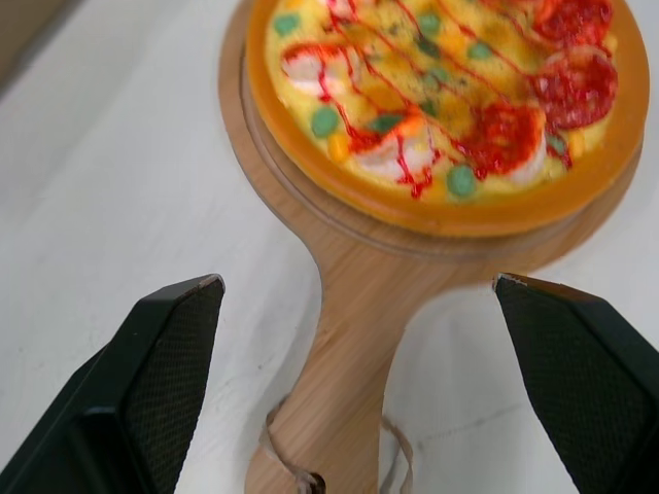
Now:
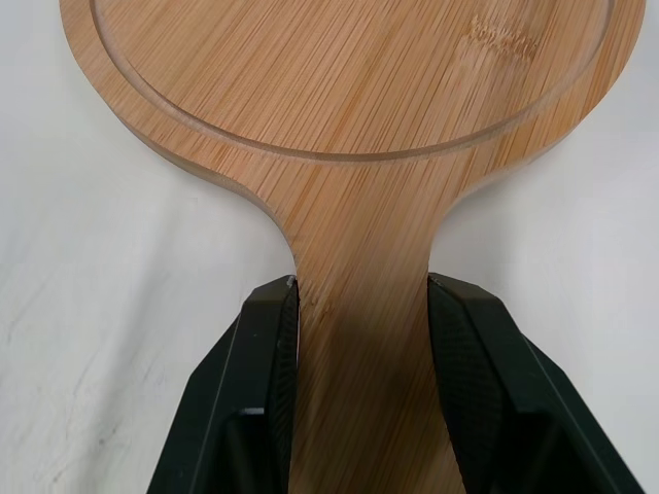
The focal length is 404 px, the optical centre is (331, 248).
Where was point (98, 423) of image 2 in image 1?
[256, 346]
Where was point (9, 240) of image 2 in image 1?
[213, 202]
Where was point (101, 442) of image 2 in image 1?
[256, 359]
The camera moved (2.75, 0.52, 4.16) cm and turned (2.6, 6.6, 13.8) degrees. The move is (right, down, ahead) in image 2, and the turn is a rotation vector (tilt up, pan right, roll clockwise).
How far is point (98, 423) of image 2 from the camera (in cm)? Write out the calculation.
Match in image 1: (256, 346)
Lens distortion: small
Corrected for the turn = (256, 346) rotated by (-2.6, -6.6, -13.8) degrees = (235, 390)
Parallax in x = 235 - 98 = 137 px
Pixels from centre = 235 - 331 = -96 px
Depth = (focal length · move right - pixels from centre · move ahead) / parallax = (404 · 2.75 - (-96) · 4.16) / 137 = (1111 - (-399.36)) / 137 = 1510.36 / 137 = 11.0 cm
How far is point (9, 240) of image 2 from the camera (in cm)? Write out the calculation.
Match in image 1: (213, 202)
Lens distortion: small
Corrected for the turn = (213, 202) rotated by (-2.6, -6.6, -13.8) degrees = (156, 255)
Parallax in x = 156 - 9 = 147 px
Pixels from centre = 156 - 331 = -175 px
Depth = (focal length · move right - pixels from centre · move ahead) / parallax = (404 · 2.75 - (-175) · 4.16) / 147 = (1111 - (-728)) / 147 = 1839 / 147 = 12.5 cm
